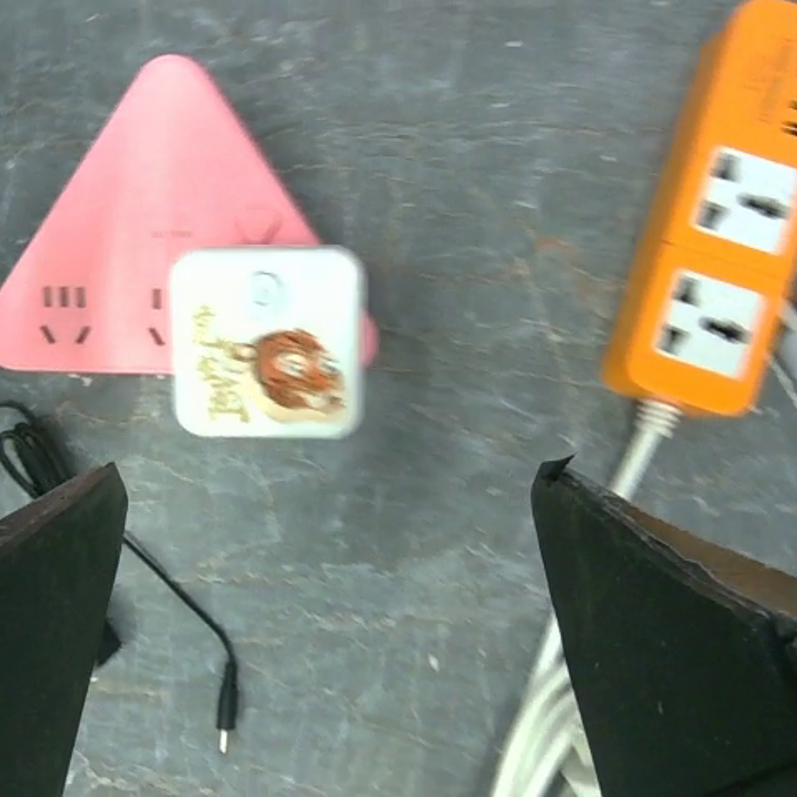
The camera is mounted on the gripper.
Q1. If the pink triangular power strip at (175, 190) is going to bump into the orange power strip at (762, 122) by moving sideways, it has to move which way in the picture, right or left?
A1. right

Q2. For the longest reach from an image edge to the orange power strip at (762, 122), should the arm enter from the right or left edge?
A2. left

